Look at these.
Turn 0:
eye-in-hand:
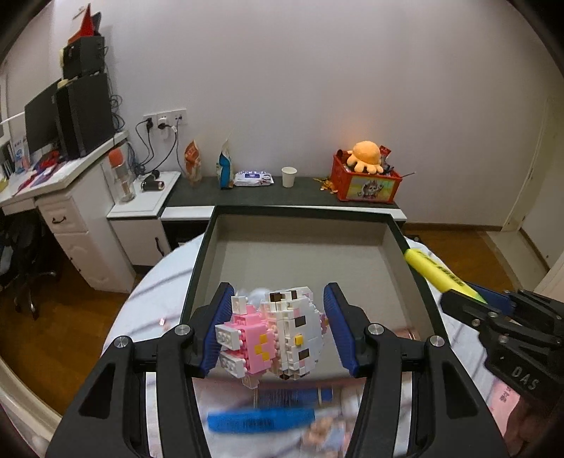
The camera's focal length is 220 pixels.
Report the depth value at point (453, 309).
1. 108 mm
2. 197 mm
1
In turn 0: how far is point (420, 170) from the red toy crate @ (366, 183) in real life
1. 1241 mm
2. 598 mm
2
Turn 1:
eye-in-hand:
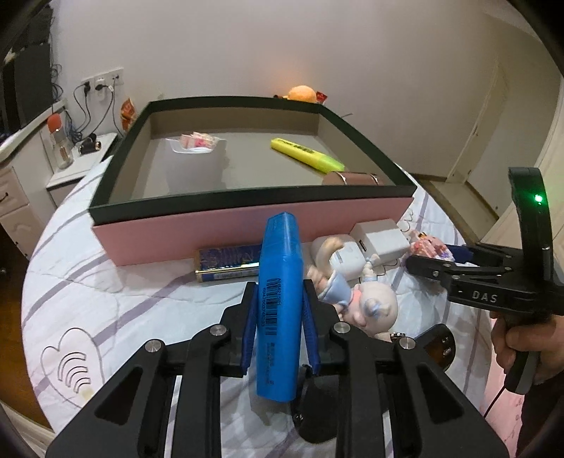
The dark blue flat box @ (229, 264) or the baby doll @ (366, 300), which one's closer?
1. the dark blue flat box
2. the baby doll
2
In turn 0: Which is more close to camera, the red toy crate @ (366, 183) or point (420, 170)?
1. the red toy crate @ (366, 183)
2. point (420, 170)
1
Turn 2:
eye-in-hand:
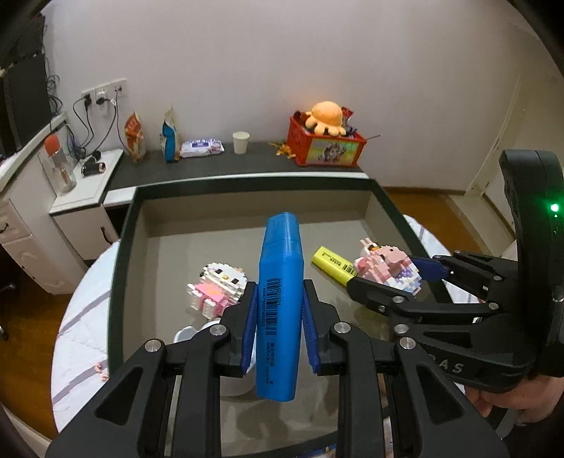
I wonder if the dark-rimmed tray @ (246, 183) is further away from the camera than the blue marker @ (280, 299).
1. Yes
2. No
1
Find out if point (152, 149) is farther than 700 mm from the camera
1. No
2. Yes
2
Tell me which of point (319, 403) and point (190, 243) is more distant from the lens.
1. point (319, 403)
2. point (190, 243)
2
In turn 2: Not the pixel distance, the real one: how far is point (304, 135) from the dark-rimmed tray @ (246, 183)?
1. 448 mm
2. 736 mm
2
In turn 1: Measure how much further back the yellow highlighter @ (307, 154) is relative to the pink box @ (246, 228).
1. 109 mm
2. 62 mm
1
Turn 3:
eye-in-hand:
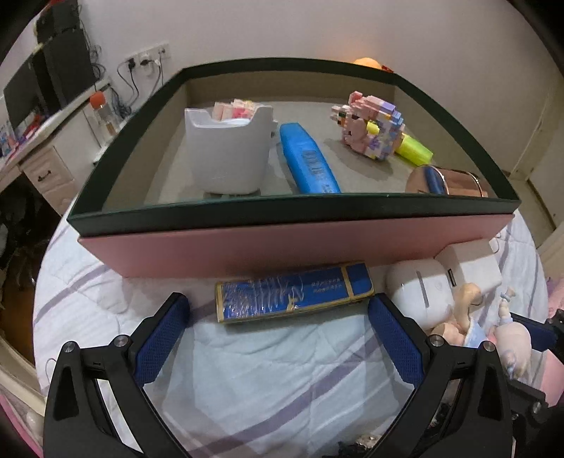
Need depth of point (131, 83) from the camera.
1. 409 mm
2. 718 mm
2
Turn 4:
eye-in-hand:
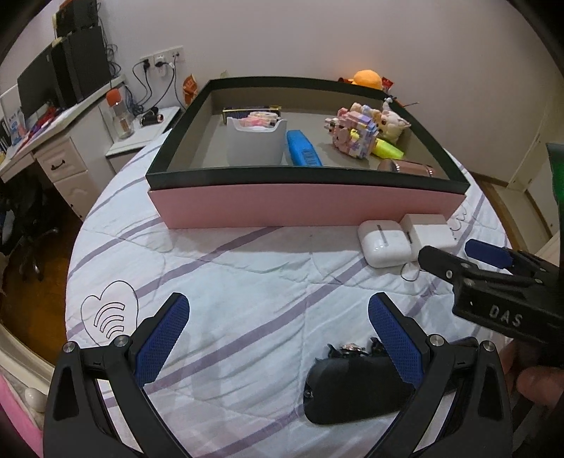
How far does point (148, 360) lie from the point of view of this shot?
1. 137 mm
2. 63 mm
2
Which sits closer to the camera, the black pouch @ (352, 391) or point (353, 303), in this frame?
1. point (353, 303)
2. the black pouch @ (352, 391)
2
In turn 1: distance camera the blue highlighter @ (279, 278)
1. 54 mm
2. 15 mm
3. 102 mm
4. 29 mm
3
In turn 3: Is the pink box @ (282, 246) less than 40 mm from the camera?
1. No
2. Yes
1
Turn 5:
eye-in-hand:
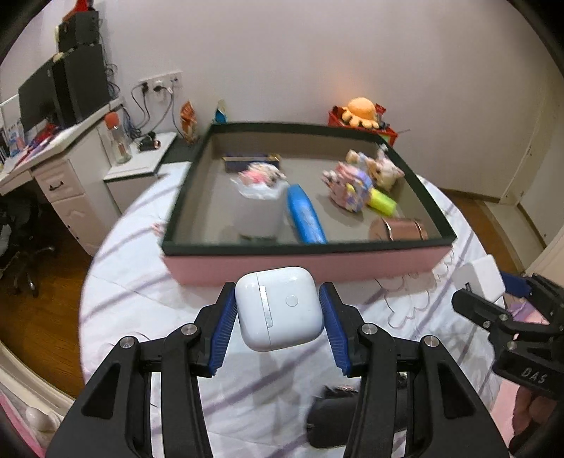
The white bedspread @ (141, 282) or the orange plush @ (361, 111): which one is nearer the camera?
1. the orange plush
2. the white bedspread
2
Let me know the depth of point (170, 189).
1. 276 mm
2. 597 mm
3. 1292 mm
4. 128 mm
1
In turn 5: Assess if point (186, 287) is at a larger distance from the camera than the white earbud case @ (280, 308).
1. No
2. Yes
2
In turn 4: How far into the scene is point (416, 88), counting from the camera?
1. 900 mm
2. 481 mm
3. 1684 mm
1
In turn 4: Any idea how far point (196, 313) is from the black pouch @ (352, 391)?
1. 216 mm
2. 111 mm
2
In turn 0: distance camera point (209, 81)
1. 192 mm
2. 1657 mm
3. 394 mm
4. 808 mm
4
